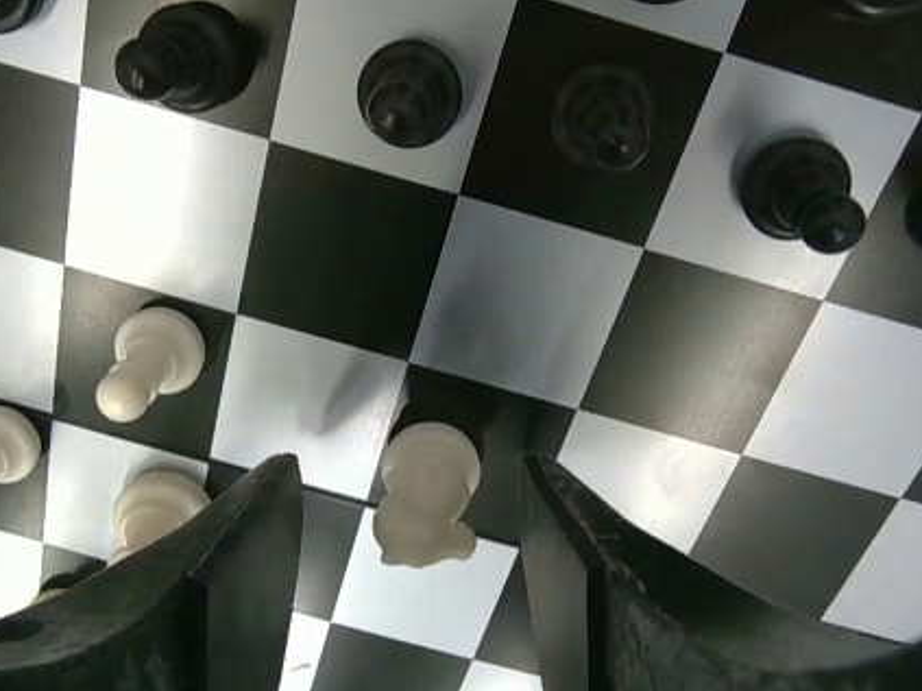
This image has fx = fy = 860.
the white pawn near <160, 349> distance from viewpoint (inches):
5.7
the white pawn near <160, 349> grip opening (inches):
0.6
